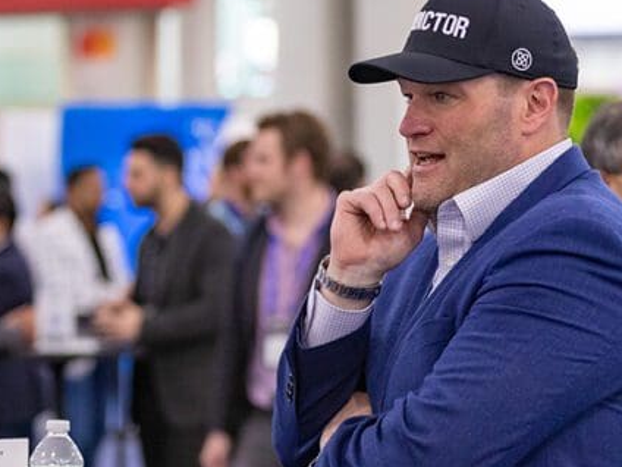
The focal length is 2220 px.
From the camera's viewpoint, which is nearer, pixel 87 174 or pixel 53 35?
pixel 87 174

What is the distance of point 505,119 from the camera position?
2608 millimetres

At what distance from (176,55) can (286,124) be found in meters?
19.6

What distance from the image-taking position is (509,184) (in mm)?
2612

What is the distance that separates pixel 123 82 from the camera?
997 inches

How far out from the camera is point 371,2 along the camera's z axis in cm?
857

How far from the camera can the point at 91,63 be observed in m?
25.5

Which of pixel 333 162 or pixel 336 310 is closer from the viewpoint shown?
pixel 336 310

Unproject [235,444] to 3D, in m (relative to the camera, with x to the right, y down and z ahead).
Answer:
(-0.20, 0.56, 5.88)

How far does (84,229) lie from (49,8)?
46.1 ft

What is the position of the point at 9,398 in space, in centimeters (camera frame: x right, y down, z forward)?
(-100, 55, 731)

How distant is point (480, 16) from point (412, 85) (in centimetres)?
12

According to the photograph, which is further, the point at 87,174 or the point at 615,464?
the point at 87,174

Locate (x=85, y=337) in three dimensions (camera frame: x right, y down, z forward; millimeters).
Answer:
(-946, 434, 9297)

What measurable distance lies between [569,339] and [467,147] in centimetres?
29

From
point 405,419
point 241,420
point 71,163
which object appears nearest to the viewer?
point 405,419

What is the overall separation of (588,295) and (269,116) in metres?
3.49

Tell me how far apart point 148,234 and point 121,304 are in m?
0.29

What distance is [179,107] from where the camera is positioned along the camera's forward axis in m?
15.2

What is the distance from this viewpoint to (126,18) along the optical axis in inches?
995

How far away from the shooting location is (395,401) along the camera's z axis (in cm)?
256

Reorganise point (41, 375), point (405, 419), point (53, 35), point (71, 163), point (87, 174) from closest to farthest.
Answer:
point (405, 419)
point (41, 375)
point (87, 174)
point (71, 163)
point (53, 35)

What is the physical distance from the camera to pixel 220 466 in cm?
598
